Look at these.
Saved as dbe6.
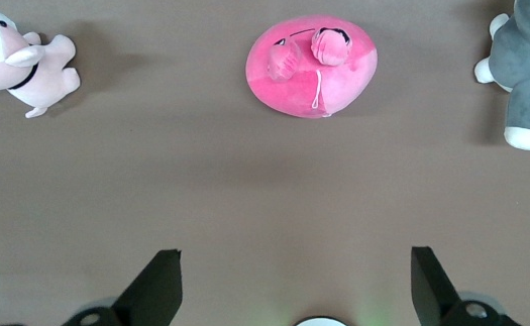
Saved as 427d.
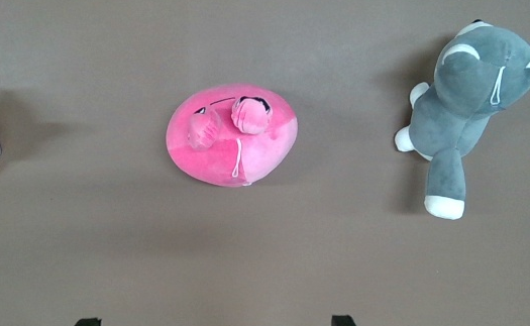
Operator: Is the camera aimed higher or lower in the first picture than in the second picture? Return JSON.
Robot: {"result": "lower"}
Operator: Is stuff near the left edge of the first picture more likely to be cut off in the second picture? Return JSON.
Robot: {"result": "yes"}
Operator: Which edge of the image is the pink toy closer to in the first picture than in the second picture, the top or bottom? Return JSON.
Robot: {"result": "top"}
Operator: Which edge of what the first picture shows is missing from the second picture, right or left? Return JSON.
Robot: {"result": "left"}
